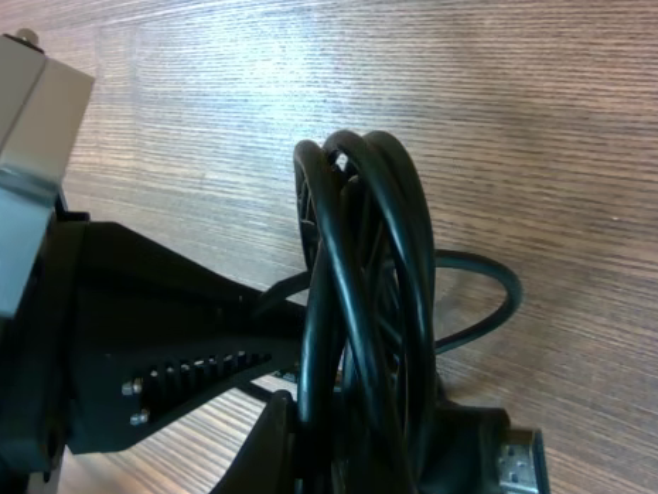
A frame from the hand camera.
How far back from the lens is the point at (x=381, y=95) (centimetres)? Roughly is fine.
Roughly 22cm.
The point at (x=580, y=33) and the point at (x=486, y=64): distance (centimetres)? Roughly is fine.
Roughly 3cm.
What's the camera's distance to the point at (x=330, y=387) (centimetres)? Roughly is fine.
Roughly 8cm.
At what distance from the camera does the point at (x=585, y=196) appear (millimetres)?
Roughly 183mm.
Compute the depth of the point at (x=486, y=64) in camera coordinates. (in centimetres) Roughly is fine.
Roughly 19cm.
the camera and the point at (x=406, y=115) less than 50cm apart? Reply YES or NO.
YES.
